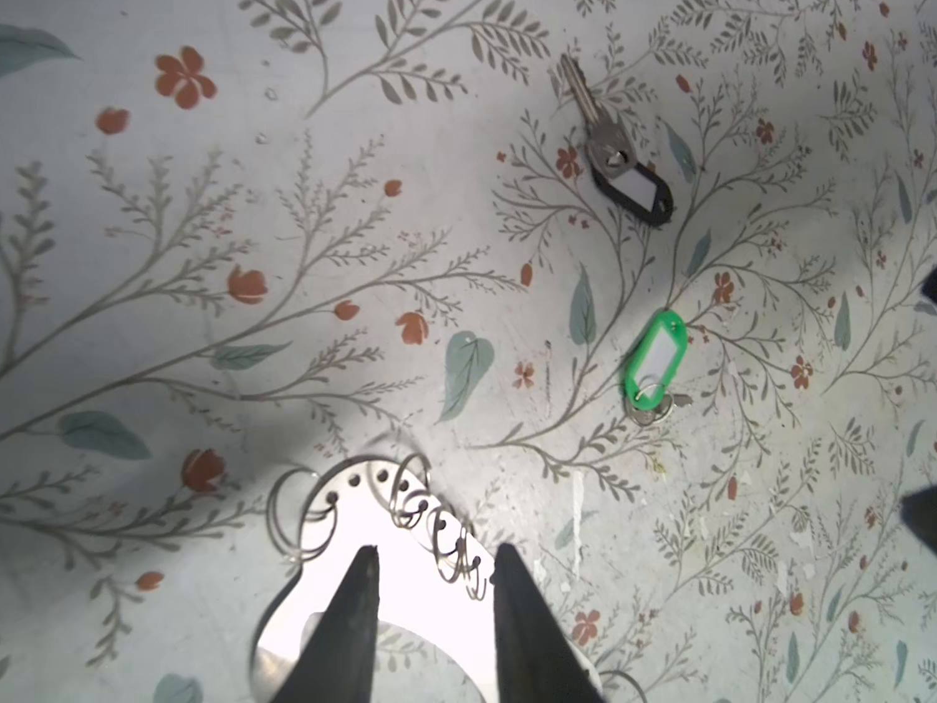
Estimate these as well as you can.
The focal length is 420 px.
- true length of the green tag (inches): 1.9
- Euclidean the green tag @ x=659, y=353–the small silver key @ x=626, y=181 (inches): 2.9
